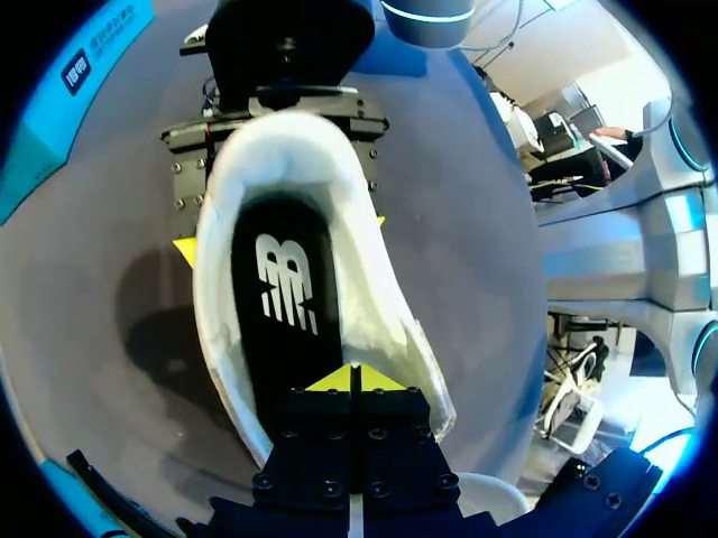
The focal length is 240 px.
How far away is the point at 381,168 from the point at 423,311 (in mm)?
133

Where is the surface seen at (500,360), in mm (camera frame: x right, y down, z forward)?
(179, 107, 242)

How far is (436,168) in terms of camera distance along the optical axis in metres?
0.222

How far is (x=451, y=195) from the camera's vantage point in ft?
0.742

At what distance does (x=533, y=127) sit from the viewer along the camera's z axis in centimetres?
141.1

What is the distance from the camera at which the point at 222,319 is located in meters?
0.086

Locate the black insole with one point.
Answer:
(279, 324)

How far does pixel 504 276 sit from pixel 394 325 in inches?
8.65

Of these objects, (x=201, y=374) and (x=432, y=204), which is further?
(x=432, y=204)

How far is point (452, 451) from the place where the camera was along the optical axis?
0.212 m

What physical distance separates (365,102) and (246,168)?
88mm

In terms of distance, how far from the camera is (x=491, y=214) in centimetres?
24.8

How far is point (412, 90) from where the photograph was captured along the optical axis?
0.225 meters

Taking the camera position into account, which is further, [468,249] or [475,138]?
[475,138]

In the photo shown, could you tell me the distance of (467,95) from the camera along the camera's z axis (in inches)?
10.52

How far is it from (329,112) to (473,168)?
21.8cm

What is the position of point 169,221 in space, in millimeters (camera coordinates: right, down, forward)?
(-142, -40, 135)

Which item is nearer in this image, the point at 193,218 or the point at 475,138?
the point at 193,218
